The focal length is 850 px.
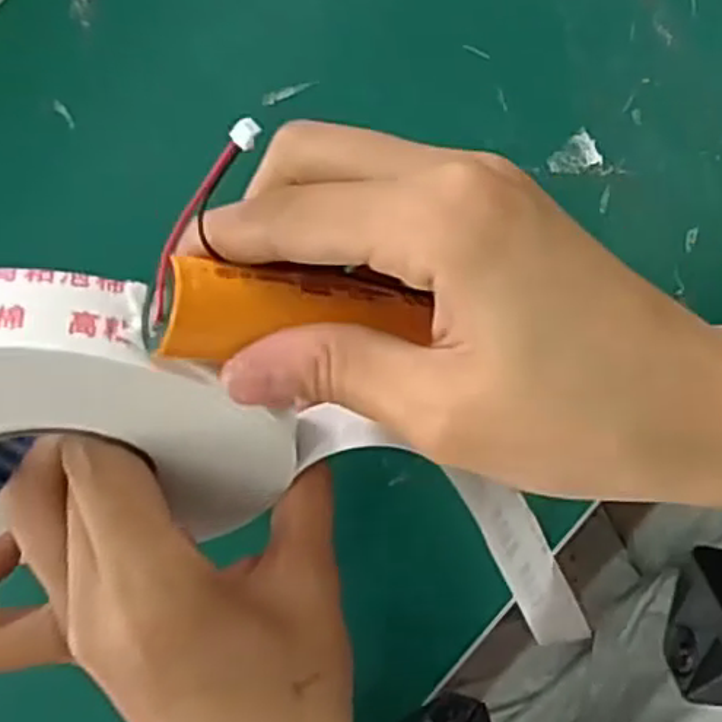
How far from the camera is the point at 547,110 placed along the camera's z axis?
0.928 ft

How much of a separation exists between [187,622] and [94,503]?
0.115 ft

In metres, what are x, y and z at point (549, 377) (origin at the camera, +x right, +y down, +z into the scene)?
(0.036, 0.003, 0.159)

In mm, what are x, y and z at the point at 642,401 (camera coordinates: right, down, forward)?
(55, 8, 161)

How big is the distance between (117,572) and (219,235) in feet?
0.274

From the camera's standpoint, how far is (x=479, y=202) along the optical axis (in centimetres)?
15.7

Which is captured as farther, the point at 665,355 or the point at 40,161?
the point at 40,161

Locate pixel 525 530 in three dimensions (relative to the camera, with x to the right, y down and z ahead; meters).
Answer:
(0.054, 0.052, 0.271)

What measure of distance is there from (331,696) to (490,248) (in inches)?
5.49

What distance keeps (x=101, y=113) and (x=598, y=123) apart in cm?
19.1

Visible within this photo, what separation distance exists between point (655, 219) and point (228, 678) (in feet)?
0.601

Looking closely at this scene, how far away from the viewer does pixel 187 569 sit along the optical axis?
0.218 meters

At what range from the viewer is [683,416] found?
163 millimetres

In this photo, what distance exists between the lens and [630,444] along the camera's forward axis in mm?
162

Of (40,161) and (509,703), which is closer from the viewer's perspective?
(40,161)

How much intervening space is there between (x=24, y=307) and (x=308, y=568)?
0.101 metres

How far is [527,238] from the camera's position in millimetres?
158

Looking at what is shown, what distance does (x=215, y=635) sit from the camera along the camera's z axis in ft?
0.726

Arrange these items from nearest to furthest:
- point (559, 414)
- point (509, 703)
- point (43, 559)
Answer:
point (559, 414)
point (43, 559)
point (509, 703)

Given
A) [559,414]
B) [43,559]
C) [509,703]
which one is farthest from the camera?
[509,703]

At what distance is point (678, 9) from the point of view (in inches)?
10.40

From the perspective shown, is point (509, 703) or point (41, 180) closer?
point (41, 180)

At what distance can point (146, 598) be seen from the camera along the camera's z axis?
0.703 ft
